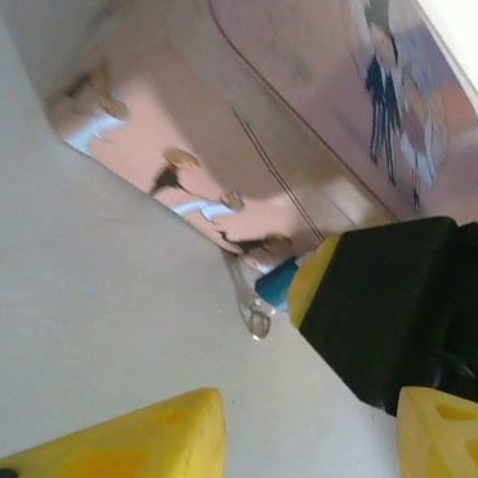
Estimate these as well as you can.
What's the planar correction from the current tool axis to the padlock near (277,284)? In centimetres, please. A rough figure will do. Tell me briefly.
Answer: Go 1 centimeter left and 5 centimeters down.
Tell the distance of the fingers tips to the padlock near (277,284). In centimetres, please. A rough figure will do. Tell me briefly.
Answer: It's 14 centimeters.
